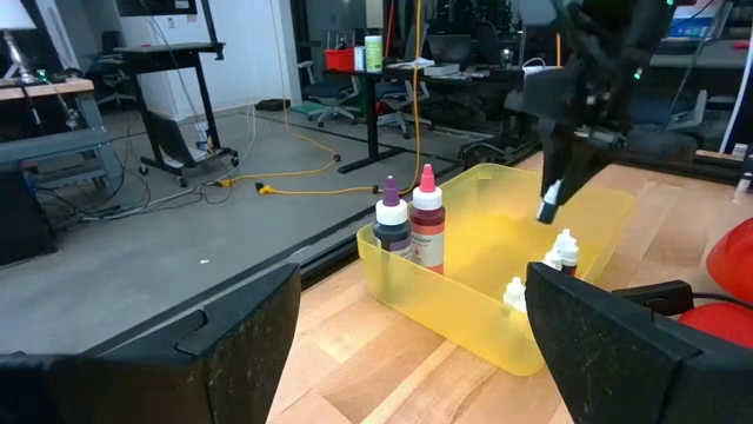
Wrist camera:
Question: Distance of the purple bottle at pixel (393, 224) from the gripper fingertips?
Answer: 0.226 m

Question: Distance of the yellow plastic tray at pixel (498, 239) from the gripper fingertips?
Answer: 0.380 m

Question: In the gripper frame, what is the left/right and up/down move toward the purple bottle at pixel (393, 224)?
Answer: 0.001 m right and 0.066 m down

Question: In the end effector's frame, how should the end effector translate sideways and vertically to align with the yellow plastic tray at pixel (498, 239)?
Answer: 0.133 m right and 0.131 m down

